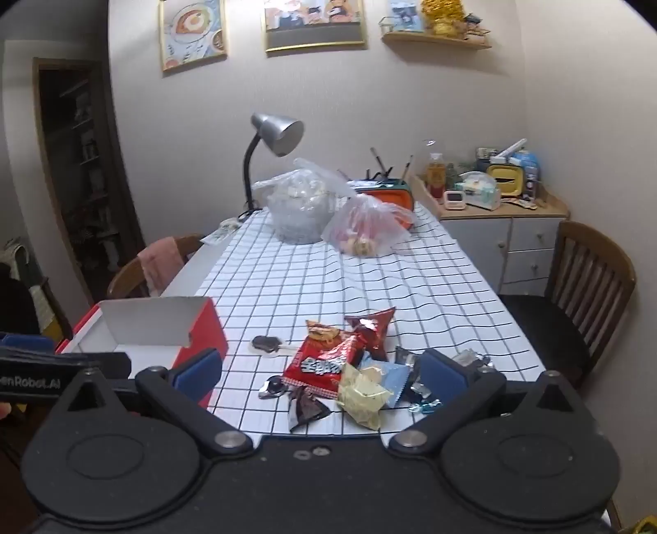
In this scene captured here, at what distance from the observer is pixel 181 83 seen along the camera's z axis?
0.977 metres

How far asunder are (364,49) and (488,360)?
1.151 m

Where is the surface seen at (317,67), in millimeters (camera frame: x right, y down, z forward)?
(-20, -819, 975)

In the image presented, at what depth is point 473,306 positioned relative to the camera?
55.0 cm

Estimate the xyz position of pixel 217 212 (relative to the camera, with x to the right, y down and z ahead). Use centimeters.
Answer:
(-46.1, -29.3, 125.7)

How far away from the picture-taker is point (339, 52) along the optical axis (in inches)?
37.08

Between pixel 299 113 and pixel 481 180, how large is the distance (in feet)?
2.402

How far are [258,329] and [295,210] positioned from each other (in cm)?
41.0

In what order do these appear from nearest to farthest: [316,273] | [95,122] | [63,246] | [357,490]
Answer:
[357,490], [316,273], [63,246], [95,122]

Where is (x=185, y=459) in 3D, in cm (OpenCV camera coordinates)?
(-2.6, 3.4, 4.7)

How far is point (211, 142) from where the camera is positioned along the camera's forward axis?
3.650 ft

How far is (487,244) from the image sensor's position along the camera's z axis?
96.8 centimetres

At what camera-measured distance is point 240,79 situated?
0.989 m

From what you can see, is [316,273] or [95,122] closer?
[316,273]

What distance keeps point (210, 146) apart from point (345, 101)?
578 mm

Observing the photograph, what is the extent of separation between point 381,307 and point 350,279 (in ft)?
0.398

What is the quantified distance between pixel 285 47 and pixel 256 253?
0.824 meters

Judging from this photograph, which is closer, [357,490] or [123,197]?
[357,490]

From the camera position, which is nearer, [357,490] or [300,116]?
[357,490]

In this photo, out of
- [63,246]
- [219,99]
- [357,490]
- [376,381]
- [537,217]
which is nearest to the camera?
[357,490]

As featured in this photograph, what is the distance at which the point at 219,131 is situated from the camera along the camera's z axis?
1.093 metres

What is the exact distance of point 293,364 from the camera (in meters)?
0.426

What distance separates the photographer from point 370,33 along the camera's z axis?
2.944ft
